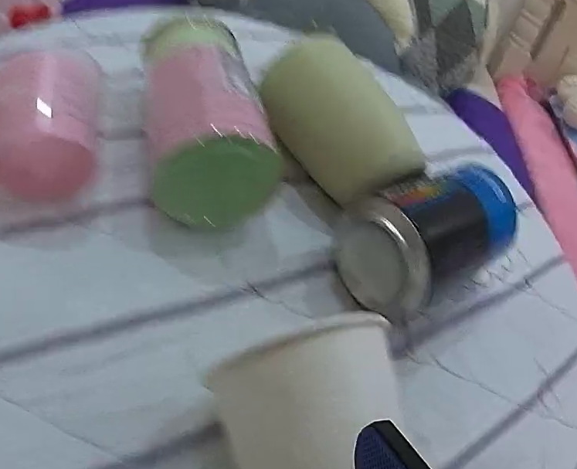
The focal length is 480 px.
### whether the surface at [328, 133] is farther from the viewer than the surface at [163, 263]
Yes.

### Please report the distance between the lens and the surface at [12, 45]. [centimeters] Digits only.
30.9

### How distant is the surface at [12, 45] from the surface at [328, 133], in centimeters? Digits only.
25.3

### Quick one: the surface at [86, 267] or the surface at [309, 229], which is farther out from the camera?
surface at [309, 229]

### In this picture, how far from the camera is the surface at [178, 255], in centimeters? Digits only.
22.8

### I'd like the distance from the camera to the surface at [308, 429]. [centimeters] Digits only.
13.8

